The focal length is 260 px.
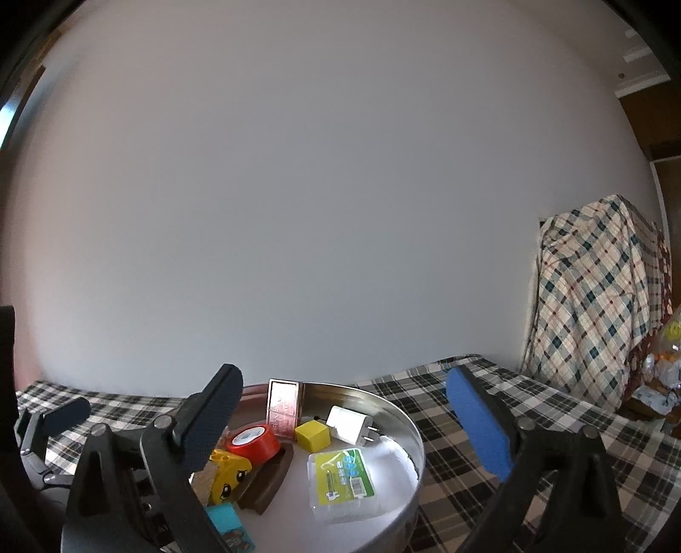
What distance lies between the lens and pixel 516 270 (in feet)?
1.670

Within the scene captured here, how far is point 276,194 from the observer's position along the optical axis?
40.5cm

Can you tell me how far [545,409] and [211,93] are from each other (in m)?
0.762

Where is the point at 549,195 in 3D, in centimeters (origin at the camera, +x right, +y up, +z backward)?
(57.3, 27.1, -52.2)

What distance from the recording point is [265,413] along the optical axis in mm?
311

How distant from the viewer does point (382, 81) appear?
405 mm

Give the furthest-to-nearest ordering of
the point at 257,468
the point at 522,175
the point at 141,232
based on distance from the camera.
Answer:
the point at 522,175 > the point at 141,232 > the point at 257,468

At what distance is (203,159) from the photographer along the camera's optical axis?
1.231ft

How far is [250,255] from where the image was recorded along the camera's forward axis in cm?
40.7

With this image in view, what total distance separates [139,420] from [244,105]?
57.8cm

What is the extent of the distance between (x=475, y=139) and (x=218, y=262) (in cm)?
58.8

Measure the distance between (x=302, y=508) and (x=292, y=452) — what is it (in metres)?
0.081

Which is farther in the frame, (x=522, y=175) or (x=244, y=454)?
(x=522, y=175)

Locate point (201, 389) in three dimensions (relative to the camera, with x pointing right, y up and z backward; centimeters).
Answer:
(-25.9, -17.5, -40.4)

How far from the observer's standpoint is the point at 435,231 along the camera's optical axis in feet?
1.508

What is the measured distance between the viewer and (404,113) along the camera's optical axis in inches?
16.66

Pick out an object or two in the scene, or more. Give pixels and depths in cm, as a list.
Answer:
- yellow toy brick (230, 476): 17.0 cm
